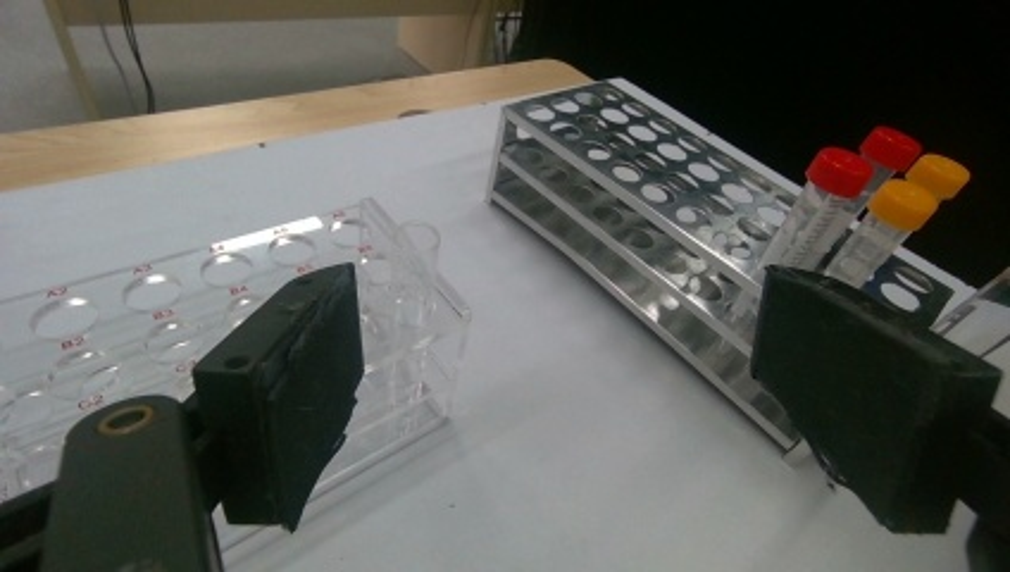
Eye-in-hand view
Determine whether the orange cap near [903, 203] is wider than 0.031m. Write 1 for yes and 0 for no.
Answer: 0
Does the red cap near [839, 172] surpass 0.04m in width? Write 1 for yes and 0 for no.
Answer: 0
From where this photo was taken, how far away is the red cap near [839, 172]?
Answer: Close to 0.196m.
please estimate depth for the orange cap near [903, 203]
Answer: That's 0.203m.
